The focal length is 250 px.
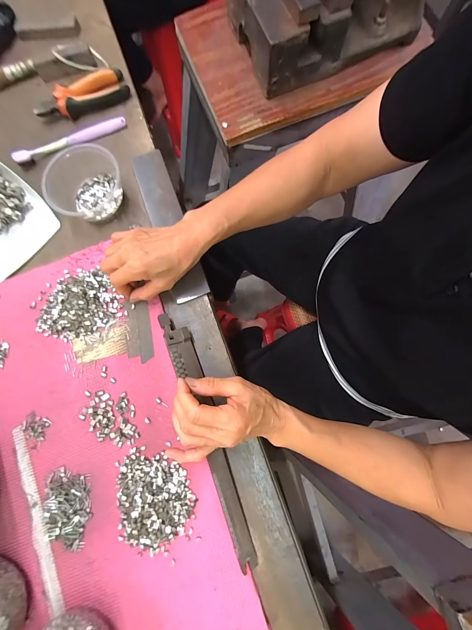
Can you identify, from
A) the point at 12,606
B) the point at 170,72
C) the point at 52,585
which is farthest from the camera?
the point at 170,72

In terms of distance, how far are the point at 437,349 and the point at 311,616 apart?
1.078 ft

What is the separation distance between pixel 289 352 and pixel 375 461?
31.8cm

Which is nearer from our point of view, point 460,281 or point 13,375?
point 460,281

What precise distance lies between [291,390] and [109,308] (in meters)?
0.420

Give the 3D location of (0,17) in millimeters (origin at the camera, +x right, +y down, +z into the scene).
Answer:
(-421, -527, 459)

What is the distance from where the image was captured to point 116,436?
312 millimetres

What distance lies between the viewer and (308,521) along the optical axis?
2.818 ft

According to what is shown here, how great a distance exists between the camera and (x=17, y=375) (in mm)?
334

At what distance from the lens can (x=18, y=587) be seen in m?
0.267

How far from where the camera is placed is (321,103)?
46.1cm

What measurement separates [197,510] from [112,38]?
0.755 meters

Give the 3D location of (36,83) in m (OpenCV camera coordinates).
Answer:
(-0.348, -0.400, 0.446)

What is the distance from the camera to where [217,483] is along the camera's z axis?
11.43 inches

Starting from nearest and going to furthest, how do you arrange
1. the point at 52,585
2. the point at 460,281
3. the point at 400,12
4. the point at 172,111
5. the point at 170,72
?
the point at 460,281
the point at 52,585
the point at 400,12
the point at 170,72
the point at 172,111

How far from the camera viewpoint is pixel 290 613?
27.9 centimetres

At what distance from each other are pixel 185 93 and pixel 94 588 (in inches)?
37.13

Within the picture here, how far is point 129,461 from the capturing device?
30.7cm

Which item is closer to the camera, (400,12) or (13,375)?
(13,375)

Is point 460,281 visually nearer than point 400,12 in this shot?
Yes

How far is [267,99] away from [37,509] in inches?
27.81

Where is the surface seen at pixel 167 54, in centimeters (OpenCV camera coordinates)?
(-23.5, -87.5, 88.9)

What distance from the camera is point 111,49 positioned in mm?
454
